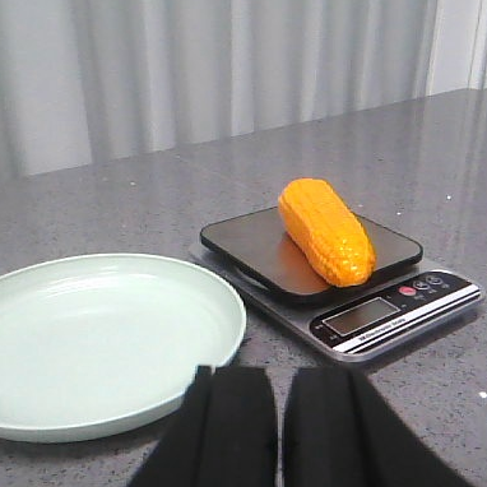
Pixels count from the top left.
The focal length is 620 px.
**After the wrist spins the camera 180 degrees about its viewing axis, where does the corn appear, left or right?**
Left

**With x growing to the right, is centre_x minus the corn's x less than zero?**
Yes

